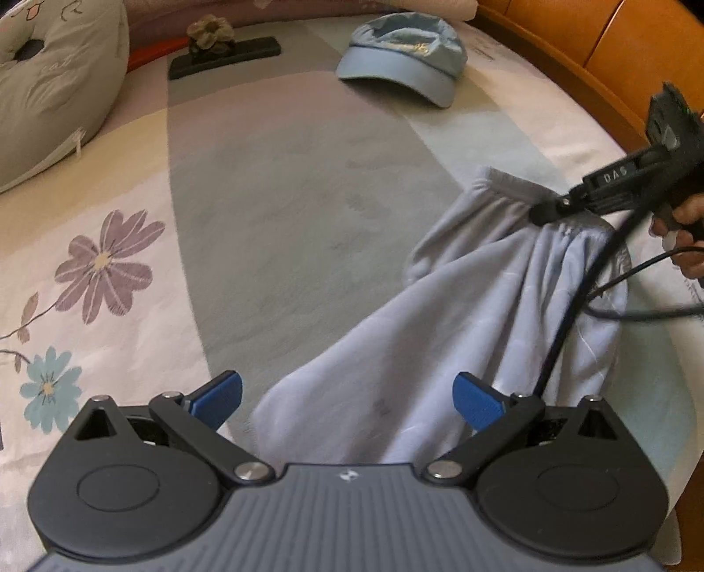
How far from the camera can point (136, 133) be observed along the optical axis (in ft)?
0.875

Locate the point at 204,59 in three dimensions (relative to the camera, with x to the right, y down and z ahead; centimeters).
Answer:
(-19.6, -32.1, 33.2)

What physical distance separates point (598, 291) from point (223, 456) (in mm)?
286

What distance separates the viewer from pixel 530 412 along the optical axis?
0.259 ft

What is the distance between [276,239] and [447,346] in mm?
135

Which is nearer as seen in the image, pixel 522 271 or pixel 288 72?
pixel 522 271

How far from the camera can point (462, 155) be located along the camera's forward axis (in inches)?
11.64

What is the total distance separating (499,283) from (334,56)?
14.84 inches

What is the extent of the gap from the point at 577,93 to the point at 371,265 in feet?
2.135

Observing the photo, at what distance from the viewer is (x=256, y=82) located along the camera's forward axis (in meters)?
0.320

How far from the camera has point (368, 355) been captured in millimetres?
186

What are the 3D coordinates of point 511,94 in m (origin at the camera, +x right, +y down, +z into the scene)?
(0.251, -0.313, 0.397)

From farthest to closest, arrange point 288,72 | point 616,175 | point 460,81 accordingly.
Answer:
point 460,81 → point 288,72 → point 616,175

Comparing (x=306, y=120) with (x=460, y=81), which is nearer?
(x=306, y=120)

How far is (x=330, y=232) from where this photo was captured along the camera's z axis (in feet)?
0.762

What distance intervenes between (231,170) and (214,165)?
0.73 inches

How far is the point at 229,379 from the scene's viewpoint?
126 mm

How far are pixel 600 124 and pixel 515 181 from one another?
1.603 feet

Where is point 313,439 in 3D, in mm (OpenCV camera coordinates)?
(-19, 78, 167)

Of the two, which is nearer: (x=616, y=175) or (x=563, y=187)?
(x=616, y=175)

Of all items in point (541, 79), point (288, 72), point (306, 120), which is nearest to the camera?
point (306, 120)

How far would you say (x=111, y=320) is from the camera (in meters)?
0.184

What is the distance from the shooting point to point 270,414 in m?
0.170
